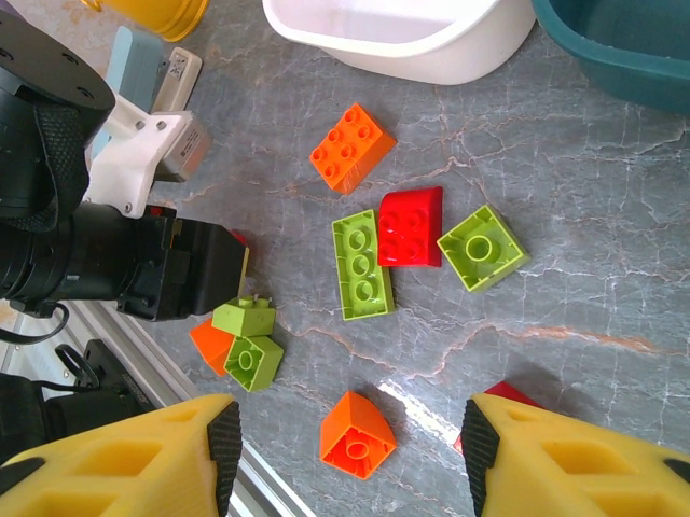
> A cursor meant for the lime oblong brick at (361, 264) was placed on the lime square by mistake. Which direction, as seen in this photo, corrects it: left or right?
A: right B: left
B
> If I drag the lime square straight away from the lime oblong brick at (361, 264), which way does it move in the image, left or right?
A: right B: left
A
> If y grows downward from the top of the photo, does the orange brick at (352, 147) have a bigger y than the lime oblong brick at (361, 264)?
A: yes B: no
B
